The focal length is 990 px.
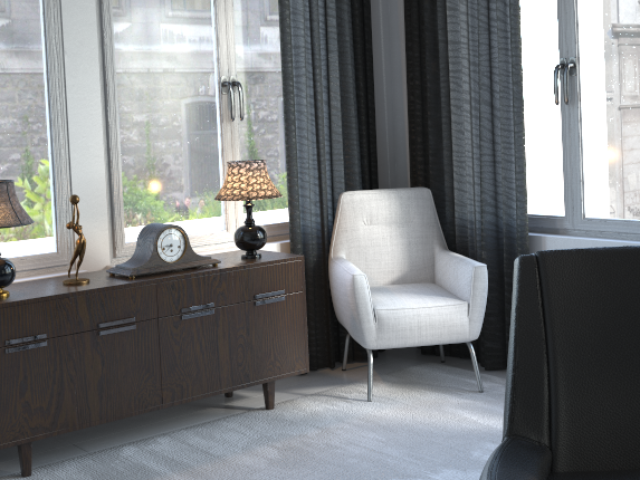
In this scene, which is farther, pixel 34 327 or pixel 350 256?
pixel 350 256

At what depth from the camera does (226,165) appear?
4366 mm

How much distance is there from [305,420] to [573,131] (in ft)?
5.45

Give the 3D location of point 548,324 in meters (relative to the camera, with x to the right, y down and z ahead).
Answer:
(0.54, 0.20, 2.40)

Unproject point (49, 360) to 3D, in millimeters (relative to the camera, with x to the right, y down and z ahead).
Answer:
(-919, 407, 3369)

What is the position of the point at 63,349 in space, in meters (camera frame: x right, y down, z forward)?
(-0.88, 0.38, 3.40)

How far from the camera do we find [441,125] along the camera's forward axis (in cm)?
468

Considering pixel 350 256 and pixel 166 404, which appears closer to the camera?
pixel 166 404

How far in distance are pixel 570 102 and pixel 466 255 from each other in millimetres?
870

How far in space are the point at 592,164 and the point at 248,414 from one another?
1.77 meters

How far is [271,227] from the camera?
14.9 feet

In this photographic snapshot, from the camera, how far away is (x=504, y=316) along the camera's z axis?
177 inches

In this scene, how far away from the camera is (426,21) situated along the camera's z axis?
4.61 meters

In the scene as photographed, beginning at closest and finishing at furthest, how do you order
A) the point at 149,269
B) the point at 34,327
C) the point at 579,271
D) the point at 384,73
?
the point at 579,271 → the point at 34,327 → the point at 149,269 → the point at 384,73

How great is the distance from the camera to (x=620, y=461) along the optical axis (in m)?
2.35

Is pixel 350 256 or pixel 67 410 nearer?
pixel 67 410

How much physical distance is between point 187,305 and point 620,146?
1888 mm

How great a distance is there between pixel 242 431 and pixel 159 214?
3.28 feet

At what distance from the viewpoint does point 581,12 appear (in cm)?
417

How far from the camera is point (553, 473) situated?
2293 mm

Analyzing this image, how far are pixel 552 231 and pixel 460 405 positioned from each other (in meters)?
0.93

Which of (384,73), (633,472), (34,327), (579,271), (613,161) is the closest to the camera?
(633,472)

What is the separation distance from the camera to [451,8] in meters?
4.51
